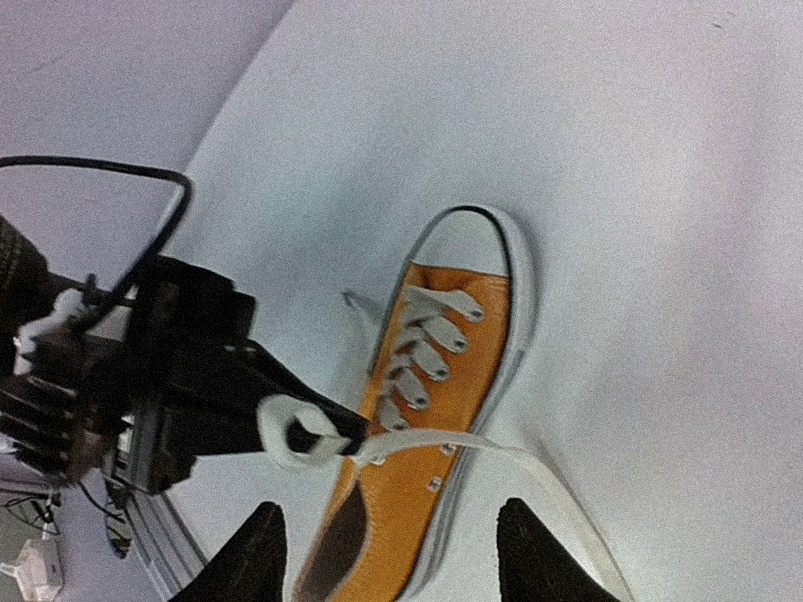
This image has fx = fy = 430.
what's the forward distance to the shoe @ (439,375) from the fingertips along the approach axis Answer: approx. 0.107 metres
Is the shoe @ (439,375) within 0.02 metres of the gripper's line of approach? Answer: nope
